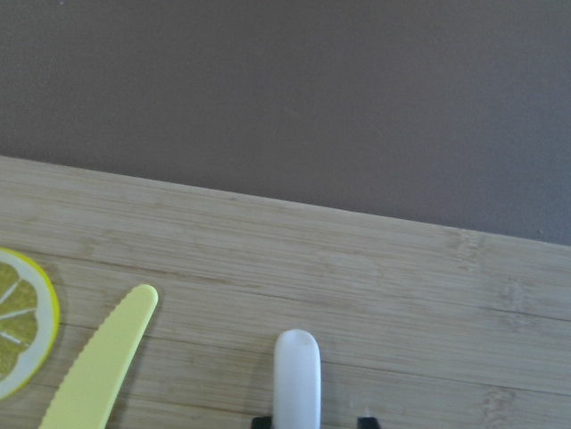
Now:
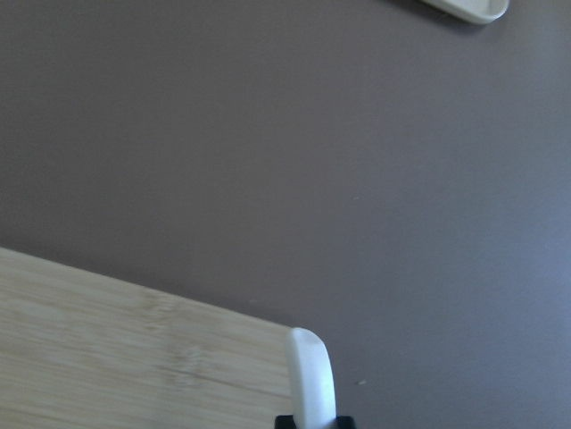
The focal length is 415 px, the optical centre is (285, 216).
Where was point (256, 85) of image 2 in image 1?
out of view
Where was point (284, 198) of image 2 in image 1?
[544, 113]
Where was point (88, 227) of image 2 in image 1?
[356, 174]
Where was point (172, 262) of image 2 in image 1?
[449, 198]
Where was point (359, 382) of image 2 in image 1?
out of view
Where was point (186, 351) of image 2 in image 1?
[508, 288]
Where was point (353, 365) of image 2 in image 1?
out of view
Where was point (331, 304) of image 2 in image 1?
out of view
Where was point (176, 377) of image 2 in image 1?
[506, 318]
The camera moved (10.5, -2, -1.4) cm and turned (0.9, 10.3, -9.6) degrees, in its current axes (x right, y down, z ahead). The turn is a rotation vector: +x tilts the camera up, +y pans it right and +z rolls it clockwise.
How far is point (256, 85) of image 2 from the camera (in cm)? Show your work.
In image 1: out of view, so can't triangulate
Estimated depth ~ 27.5 cm
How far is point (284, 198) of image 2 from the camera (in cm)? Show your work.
In image 1: (544, 113)
Lens distortion: small
Corrected for the turn = (544, 113) rotated by (-0.9, -10.3, 9.6) degrees = (461, 163)
Disparity in x = 461 - 284 = 177 px
Pixels from centre = 461 - 285 = 176 px
Depth = (focal length * move right - pixels from centre * move ahead) / disparity = (415 * 10.5 - 176 * (-1.4)) / 177 = (4357.5 - (-246.4)) / 177 = 4603.9 / 177 = 26.0 cm
